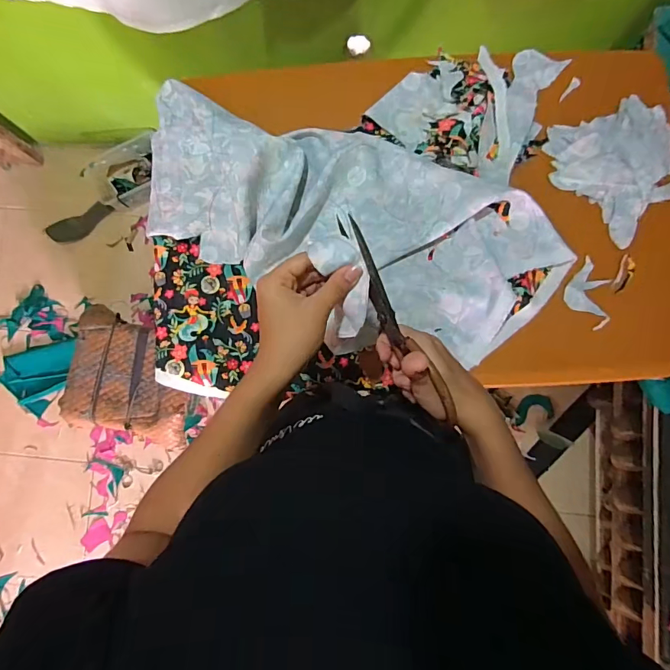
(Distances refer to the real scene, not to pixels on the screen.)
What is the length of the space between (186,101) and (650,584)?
1052mm

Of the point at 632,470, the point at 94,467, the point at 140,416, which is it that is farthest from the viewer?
the point at 94,467

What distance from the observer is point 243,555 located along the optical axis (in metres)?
0.440

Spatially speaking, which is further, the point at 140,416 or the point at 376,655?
the point at 140,416

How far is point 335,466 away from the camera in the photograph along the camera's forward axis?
1.591 ft

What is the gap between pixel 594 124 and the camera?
63.7cm

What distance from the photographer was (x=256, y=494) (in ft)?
1.503

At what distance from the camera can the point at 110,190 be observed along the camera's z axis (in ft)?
4.521

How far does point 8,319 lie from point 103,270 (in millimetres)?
370

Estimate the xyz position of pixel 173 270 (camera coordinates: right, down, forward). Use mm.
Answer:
(-239, -94, 628)

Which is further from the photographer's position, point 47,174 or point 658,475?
point 47,174

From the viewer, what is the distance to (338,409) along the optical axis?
487 millimetres

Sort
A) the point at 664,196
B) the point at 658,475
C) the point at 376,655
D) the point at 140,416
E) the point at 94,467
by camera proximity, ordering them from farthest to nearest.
1. the point at 94,467
2. the point at 140,416
3. the point at 658,475
4. the point at 664,196
5. the point at 376,655

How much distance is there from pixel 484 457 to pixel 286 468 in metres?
0.216

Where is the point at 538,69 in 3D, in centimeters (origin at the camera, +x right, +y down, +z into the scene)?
(29.4, -38.5, 64.8)

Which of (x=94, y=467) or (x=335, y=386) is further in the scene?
(x=94, y=467)

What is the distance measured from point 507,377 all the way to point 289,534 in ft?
1.483

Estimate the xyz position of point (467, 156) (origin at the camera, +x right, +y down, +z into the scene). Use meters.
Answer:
(0.188, -0.252, 0.626)

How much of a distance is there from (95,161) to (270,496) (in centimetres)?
135.3

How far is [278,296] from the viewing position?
0.348 metres

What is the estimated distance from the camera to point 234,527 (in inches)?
17.33

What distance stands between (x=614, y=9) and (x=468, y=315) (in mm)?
750

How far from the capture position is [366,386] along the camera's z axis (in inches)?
23.72
